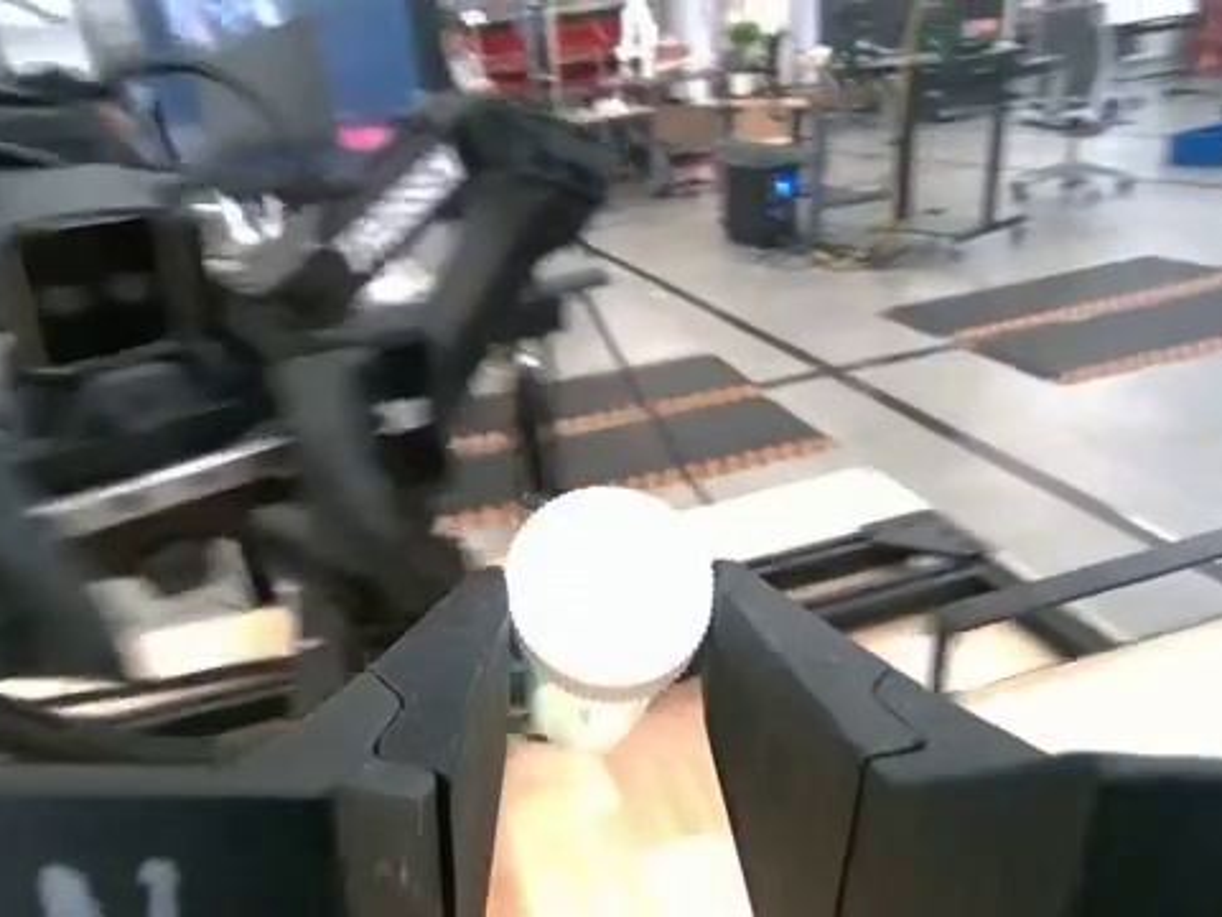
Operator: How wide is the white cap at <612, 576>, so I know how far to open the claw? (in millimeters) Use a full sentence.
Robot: The width across the white cap at <612, 576> works out to 24 millimeters.
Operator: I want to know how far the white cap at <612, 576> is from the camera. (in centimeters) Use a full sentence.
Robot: From the lens, the white cap at <612, 576> is about 9.7 centimeters away.
